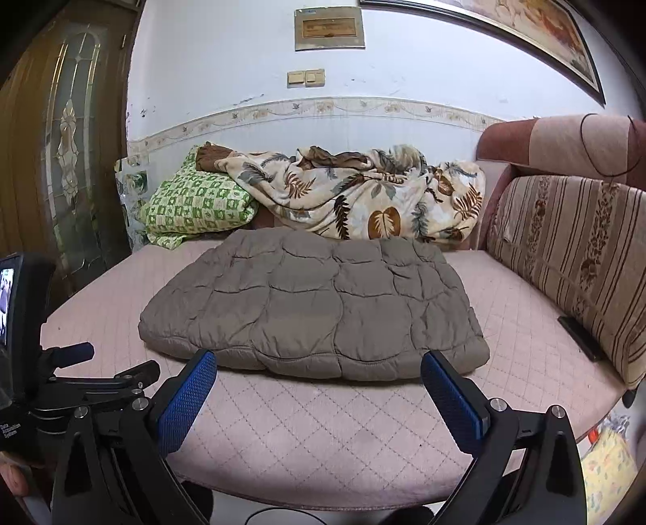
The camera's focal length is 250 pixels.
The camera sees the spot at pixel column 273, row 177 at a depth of 82 centimeters.
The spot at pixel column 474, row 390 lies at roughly 7 centimeters from the camera.
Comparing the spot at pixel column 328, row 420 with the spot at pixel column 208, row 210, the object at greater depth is the spot at pixel column 208, row 210.
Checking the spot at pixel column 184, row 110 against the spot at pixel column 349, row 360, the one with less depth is the spot at pixel column 349, row 360.
